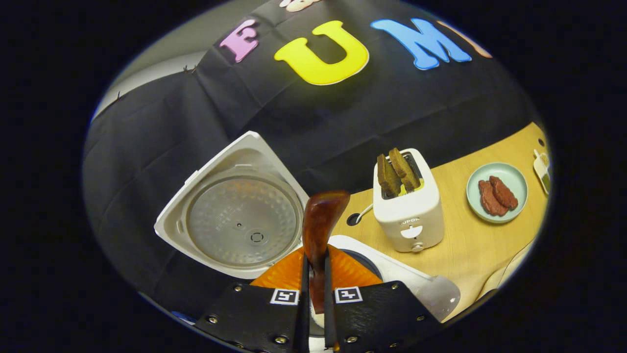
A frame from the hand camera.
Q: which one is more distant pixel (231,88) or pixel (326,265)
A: pixel (231,88)
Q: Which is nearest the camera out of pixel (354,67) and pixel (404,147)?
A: pixel (354,67)
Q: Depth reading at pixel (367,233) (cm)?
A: 43
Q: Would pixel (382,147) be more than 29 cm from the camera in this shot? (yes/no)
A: Yes.
